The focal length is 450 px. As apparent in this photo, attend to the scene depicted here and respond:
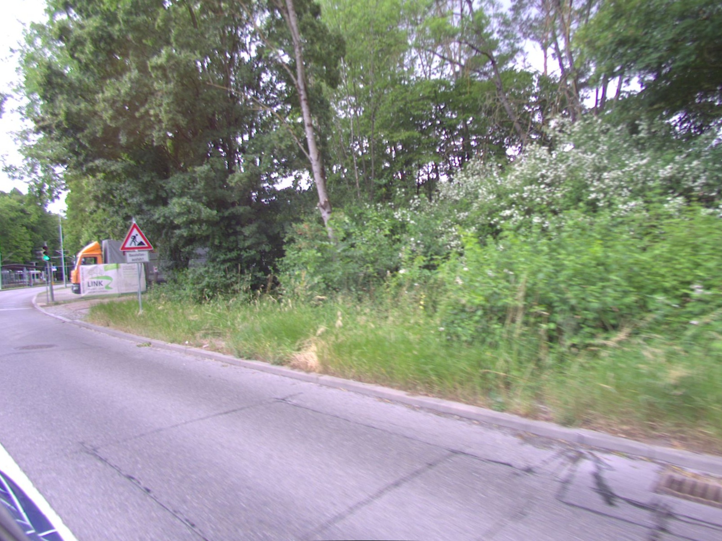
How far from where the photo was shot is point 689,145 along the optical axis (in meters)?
9.56

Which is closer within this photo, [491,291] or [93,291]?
[491,291]

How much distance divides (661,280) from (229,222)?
11.3m

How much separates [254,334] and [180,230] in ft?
21.1

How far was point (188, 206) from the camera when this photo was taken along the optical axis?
39.4 ft

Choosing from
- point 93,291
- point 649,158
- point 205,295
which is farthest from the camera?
point 93,291

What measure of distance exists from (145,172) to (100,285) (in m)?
14.5

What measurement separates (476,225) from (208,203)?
764 cm

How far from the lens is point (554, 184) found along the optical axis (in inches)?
438

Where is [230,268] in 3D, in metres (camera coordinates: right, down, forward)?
(-4.05, -0.08, 13.99)

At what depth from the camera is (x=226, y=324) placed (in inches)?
412

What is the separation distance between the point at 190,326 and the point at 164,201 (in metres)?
5.40

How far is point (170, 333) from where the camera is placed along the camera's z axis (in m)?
10.0

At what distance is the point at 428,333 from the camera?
7.04 metres

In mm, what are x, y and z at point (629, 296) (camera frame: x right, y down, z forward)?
(3091, 292, 5149)

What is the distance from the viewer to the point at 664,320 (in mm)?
4891

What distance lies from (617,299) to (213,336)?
8422 millimetres

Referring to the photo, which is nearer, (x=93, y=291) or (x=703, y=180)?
(x=703, y=180)

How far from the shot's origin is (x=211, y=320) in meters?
10.7

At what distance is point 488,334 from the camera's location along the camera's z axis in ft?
18.3

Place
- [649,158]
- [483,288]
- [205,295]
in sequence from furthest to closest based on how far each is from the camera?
1. [205,295]
2. [649,158]
3. [483,288]

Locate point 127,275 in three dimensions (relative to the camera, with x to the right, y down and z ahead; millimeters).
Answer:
(-13287, 267, 25782)

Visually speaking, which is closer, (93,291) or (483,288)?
(483,288)
